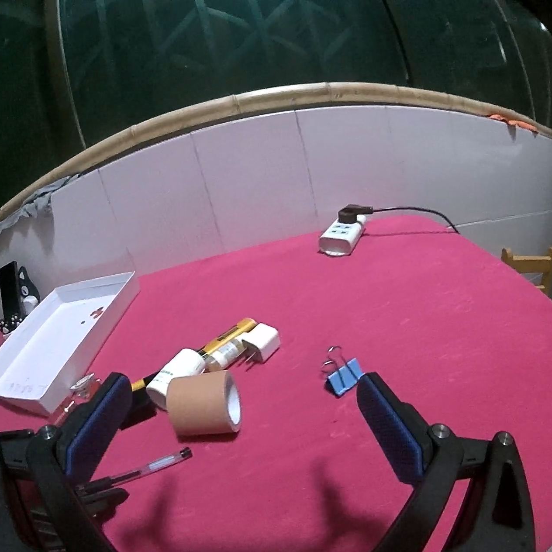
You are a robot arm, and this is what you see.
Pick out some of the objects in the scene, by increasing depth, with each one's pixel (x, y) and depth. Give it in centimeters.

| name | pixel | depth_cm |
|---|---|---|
| black pen | [104, 483] | 17.3 |
| brown tape roll | [206, 403] | 19.0 |
| blue binder clip | [346, 376] | 21.4 |
| white plastic bottle | [188, 362] | 25.4 |
| white power adapter | [260, 342] | 26.1 |
| small clear bottle | [224, 356] | 26.9 |
| white power adapter | [340, 239] | 40.0 |

